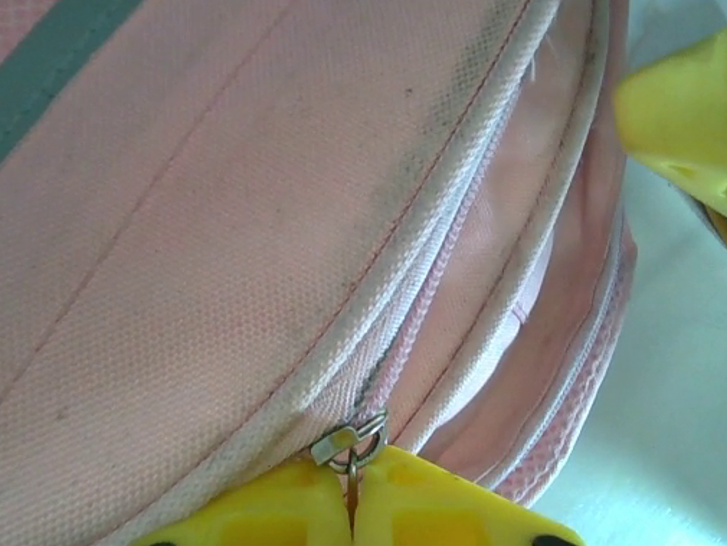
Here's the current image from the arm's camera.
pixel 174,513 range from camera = 68mm
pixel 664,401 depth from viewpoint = 287mm
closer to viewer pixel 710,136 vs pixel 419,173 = pixel 419,173
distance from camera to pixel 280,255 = 78mm
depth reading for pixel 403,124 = 86mm
